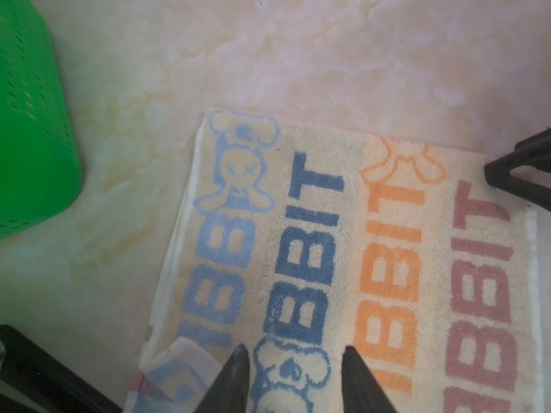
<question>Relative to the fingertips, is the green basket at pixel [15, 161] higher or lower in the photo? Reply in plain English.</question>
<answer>In the photo, the green basket at pixel [15, 161] appears higher than the fingertips.</answer>
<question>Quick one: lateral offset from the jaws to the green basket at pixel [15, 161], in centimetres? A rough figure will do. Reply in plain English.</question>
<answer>Relative to the jaws, the side-to-side position of the green basket at pixel [15, 161] is 16cm to the left.</answer>
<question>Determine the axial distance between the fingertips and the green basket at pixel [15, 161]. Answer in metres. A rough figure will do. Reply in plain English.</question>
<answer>Moving straight along its axis, the tool tip reaches the level of the green basket at pixel [15, 161] after 0.09m.</answer>
